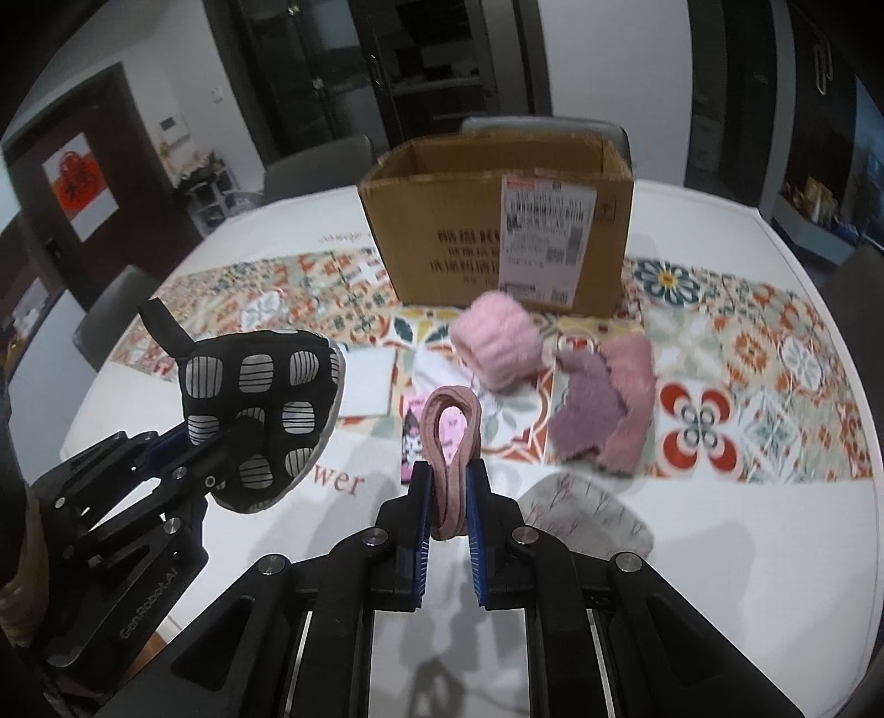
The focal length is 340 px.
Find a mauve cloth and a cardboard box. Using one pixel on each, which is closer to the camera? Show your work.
Mauve cloth: pixel (449, 477), depth ≈ 12.3 cm
Cardboard box: pixel (431, 198), depth ≈ 25.0 cm
Comparison: 12.3 < 25.0
Closer: mauve cloth
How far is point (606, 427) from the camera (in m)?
0.213
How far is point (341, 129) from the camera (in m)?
1.366
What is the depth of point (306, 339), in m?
0.145
